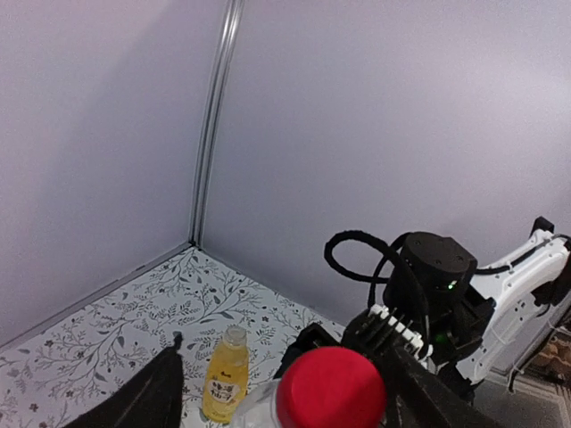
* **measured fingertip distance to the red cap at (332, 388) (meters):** 0.022
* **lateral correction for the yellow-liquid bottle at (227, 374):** left
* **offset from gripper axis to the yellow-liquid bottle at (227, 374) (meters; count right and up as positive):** -0.075, -0.269
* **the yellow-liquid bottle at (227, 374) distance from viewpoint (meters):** 0.364
